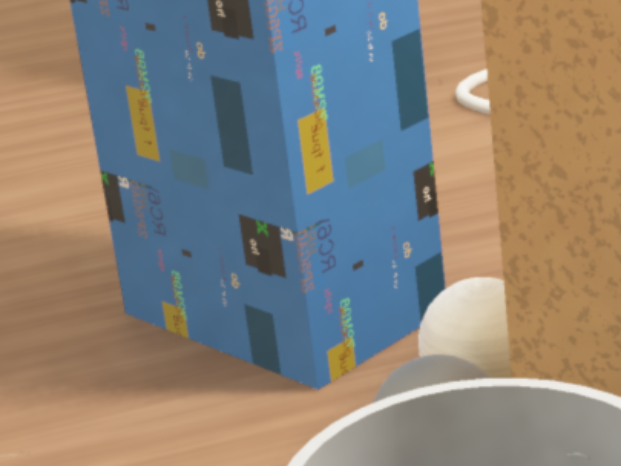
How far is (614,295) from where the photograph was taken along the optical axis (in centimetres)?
42.3

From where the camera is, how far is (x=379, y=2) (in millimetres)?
547

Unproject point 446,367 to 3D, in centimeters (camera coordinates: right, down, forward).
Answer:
(3.8, 3.7, 49.2)

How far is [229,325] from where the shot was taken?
589mm

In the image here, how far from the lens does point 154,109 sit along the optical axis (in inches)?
22.57

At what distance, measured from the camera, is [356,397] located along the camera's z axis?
561mm

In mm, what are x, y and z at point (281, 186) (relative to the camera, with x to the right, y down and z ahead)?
(-9, -14, 541)

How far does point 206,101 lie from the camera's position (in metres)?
0.552

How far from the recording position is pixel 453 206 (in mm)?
685

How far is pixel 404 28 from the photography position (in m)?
0.558

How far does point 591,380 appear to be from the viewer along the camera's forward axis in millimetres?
438

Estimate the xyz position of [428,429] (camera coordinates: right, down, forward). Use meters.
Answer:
(0.025, 0.041, 0.372)
